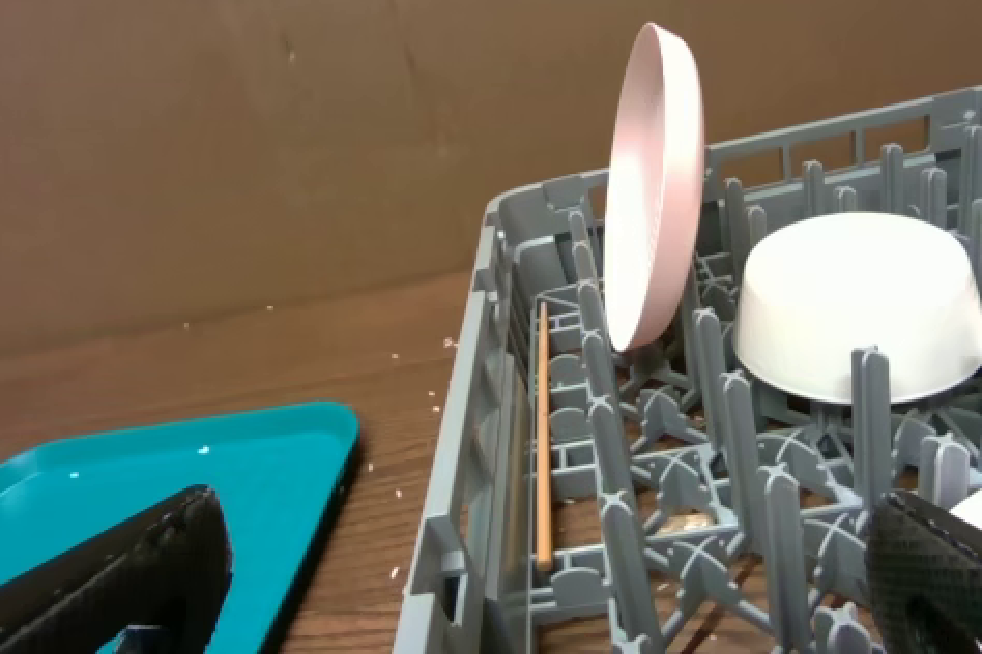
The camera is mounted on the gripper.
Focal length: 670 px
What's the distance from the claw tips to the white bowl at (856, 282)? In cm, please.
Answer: The white bowl at (856, 282) is 24.2 cm away.
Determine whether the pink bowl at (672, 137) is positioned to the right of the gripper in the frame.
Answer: Yes.
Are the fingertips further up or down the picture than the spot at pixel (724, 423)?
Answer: The fingertips are further down in the picture.
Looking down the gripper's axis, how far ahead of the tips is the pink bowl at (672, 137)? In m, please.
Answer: Roughly 0.227 m ahead of the tips.
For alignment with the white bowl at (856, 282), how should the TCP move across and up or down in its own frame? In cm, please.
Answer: You'd move 13.5 cm right and 5.1 cm down.
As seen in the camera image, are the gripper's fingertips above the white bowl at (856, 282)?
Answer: No.
